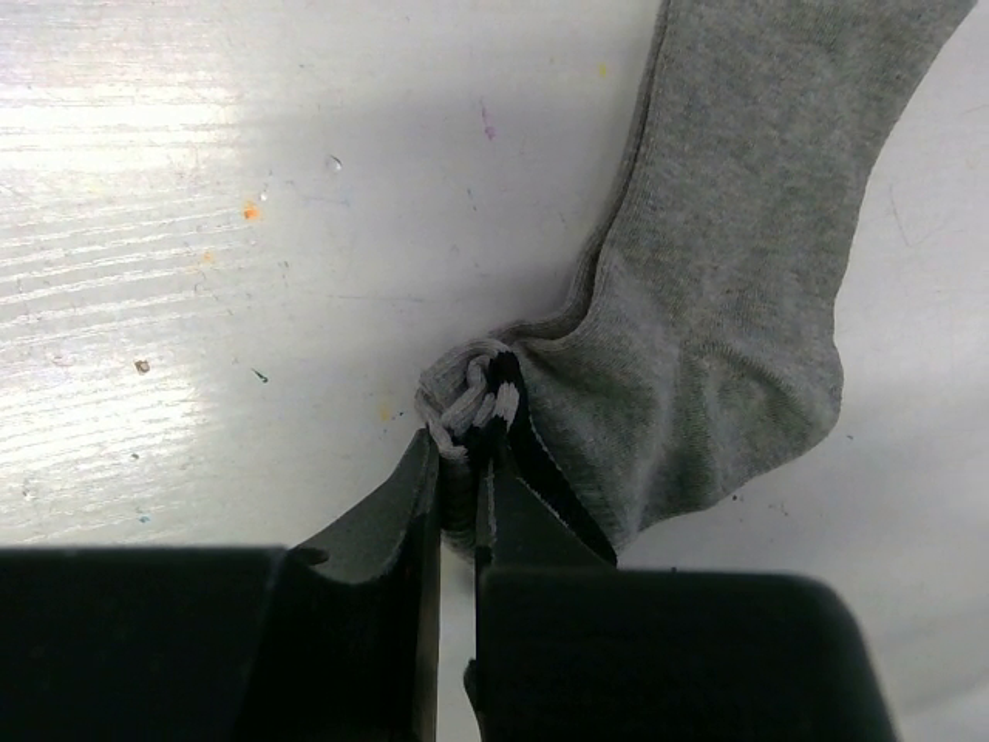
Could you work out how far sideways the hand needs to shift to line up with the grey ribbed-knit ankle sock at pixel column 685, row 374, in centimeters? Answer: right 6.1
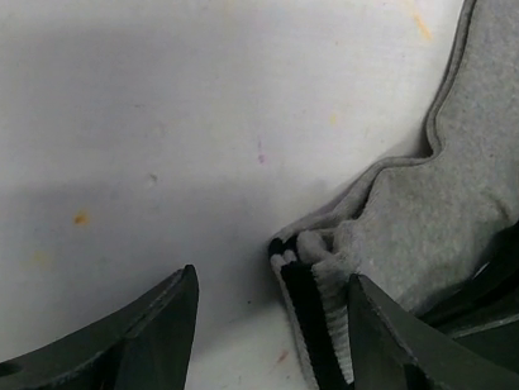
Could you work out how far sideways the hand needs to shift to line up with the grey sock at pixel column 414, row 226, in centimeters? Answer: right 5.6
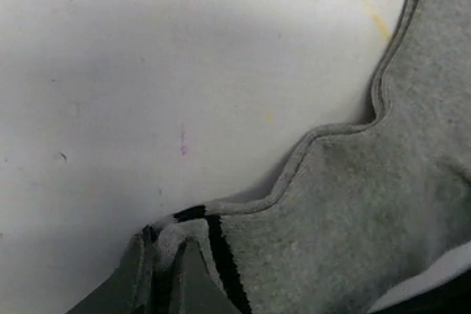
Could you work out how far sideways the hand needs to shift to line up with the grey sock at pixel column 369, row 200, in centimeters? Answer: right 7.1
